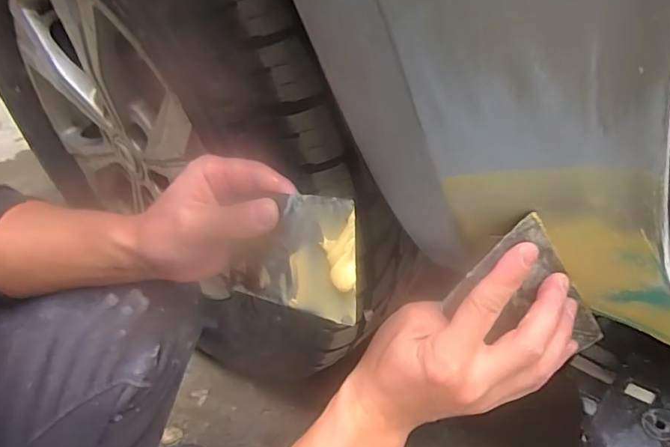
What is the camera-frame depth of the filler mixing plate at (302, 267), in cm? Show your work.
Edges: (295, 193), (295, 309)
Physical span across the line of sight ~ 7.3 cm
Span in pixels = 309 - 193 = 116 px
Focal length ~ 500 px
Distance = focal length * physical span / span in pixels = 500 * 7.3 / 116 = 31.5 cm
